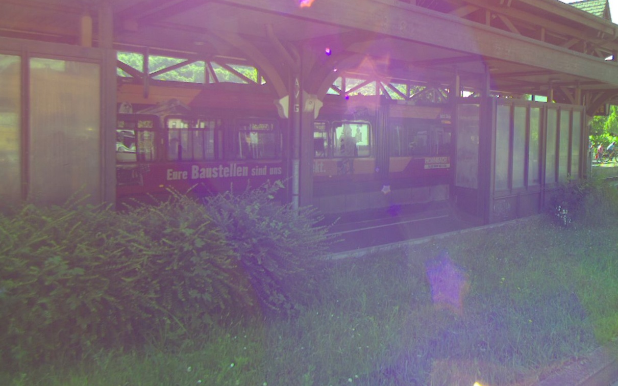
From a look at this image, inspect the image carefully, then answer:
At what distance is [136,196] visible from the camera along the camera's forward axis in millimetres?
14103

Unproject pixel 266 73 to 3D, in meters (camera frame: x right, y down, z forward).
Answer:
(-0.60, -1.65, 7.23)

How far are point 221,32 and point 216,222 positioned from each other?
6.52m

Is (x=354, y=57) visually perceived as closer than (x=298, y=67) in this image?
No

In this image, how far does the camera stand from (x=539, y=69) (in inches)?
368

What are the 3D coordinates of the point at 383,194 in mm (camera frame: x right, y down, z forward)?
(2390, 34, 16092)

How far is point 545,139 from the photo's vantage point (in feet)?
31.5

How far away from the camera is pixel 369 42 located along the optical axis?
727cm

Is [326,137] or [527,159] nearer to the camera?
[527,159]

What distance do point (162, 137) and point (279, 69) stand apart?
7269 mm

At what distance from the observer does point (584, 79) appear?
10972 millimetres

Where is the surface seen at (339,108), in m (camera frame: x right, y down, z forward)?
(1.09, -2.93, 17.99)

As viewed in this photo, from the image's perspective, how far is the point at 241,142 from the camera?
59.2ft

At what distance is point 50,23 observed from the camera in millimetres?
6734

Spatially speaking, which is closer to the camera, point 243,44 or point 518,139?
point 243,44

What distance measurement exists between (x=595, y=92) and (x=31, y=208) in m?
15.0

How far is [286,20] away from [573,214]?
6.27 m

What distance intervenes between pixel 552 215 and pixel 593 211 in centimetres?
119

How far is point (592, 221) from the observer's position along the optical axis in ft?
27.3

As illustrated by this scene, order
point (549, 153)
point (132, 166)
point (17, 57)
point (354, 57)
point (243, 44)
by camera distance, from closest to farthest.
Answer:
point (17, 57) < point (243, 44) < point (354, 57) < point (549, 153) < point (132, 166)

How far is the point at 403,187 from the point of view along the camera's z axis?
16.8 meters

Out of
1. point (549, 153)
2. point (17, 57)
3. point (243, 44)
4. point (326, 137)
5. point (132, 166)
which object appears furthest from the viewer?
point (326, 137)

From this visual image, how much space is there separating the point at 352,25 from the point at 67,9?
10.6ft
